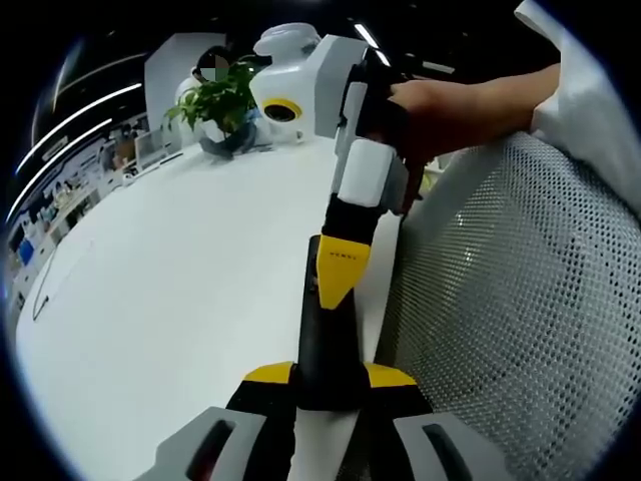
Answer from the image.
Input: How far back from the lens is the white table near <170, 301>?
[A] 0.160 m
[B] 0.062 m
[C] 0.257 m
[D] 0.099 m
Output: A
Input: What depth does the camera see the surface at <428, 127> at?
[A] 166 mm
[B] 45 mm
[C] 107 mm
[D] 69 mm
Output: C
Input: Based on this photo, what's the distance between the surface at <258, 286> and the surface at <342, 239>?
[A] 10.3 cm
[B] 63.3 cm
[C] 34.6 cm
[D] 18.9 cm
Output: A
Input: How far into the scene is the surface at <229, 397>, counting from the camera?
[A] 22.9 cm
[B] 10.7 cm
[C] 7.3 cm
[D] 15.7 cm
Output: B
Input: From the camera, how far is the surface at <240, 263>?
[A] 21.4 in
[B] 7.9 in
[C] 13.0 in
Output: B
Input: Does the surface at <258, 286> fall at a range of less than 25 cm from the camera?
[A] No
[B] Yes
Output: B
